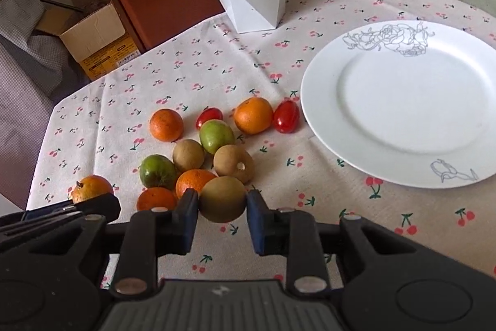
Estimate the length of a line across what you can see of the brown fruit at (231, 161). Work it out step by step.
Real span ≈ 3.0 cm
Opposite edges: (214, 155), (254, 169)
Span in pixels = √((254 - 214)² + (169 - 155)²) = 42 px
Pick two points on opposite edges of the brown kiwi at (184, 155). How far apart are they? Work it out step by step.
Real span ≈ 2.5 cm
Opposite edges: (172, 158), (203, 151)
Span in pixels = √((203 - 172)² + (158 - 151)²) = 32 px
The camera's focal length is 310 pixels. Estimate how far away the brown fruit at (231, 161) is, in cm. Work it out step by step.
Distance = focal length × real span / span in pixels = 310 × 3.0 / 42 = 22.1 cm
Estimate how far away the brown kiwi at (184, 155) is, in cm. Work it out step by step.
Distance = focal length × real span / span in pixels = 310 × 2.5 / 32 = 24.2 cm
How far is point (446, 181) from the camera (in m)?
0.146
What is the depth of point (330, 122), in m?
0.220
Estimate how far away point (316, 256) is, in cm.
6.8
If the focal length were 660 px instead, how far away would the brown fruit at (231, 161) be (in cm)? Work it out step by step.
Distance = focal length × real span / span in pixels = 660 × 3.0 / 42 = 47.1 cm
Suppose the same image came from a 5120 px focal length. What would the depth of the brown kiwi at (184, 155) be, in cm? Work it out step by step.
Distance = focal length × real span / span in pixels = 5120 × 2.5 / 32 = 400.0 cm
